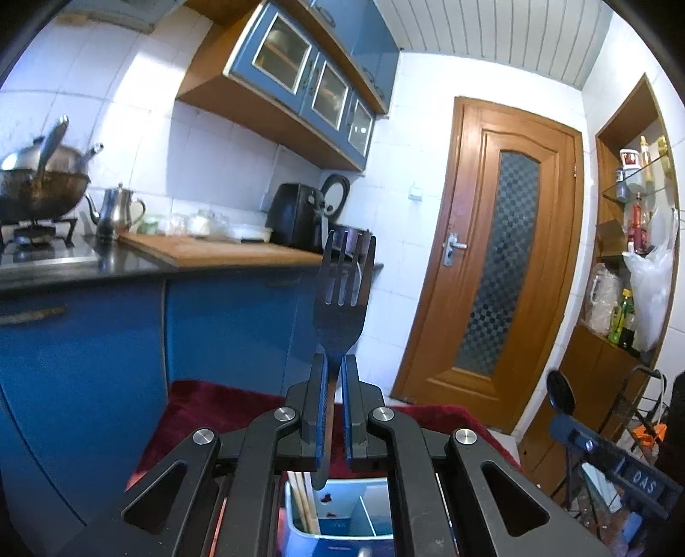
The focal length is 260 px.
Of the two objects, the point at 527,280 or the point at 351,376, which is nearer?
the point at 351,376

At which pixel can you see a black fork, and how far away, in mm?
(340, 327), 121 mm

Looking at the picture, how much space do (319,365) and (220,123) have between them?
1.15 metres

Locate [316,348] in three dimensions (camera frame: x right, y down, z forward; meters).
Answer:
(-0.085, 0.230, 1.083)

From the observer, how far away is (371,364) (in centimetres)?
160.4

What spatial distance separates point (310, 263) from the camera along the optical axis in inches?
32.46

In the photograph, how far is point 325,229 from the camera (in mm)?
1093

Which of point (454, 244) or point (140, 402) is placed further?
point (454, 244)

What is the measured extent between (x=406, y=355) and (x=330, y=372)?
1.47m

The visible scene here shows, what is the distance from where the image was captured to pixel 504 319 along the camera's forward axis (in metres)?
1.24

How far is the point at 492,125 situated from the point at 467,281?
3.104 feet

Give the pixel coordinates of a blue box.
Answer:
[338, 531]

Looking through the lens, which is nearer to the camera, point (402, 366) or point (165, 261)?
point (165, 261)

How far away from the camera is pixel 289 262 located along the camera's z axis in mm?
726

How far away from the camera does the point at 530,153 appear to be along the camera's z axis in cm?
103.5

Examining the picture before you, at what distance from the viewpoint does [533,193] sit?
107.8 centimetres

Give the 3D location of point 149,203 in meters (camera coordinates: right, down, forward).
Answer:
(-0.661, -0.316, 0.724)

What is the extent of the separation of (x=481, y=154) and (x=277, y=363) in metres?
1.46

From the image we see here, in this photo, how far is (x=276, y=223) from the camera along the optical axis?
3.581 feet
